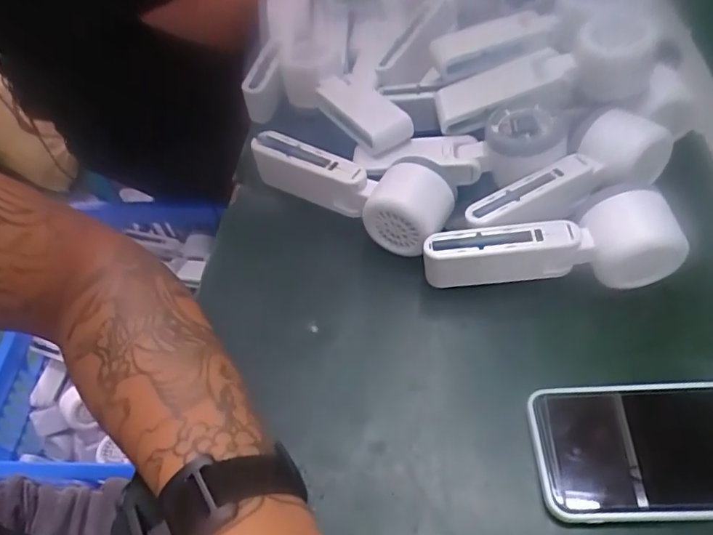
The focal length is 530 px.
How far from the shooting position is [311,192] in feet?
1.385

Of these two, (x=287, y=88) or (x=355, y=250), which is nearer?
(x=355, y=250)

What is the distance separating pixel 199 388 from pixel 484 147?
27.3 cm

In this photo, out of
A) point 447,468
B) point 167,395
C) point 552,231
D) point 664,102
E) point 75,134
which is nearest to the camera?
point 167,395

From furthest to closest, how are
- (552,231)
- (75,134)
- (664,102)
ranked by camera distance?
(75,134) → (664,102) → (552,231)

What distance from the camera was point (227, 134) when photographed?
583mm

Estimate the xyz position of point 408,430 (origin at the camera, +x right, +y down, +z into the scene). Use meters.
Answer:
(0.032, 0.100, 0.324)

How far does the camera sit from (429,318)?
1.232 ft

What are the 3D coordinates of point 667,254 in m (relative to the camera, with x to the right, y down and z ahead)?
(0.198, -0.009, 0.336)

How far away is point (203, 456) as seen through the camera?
24.7 cm

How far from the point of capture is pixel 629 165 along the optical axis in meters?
0.386

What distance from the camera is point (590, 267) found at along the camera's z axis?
0.362 metres

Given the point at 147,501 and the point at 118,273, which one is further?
the point at 118,273

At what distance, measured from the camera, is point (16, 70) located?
749 mm

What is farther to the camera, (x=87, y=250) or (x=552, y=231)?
(x=552, y=231)

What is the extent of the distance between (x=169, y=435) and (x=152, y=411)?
0.018 m

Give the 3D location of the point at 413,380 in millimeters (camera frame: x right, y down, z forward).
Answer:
(38, 74, 345)

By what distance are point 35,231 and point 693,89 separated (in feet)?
1.590

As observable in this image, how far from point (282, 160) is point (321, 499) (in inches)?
9.85

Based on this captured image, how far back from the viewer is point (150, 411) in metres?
0.268

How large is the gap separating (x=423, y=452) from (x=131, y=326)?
7.26 inches

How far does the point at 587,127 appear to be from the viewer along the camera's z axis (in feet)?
1.269

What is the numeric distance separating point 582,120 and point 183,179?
1.833 feet
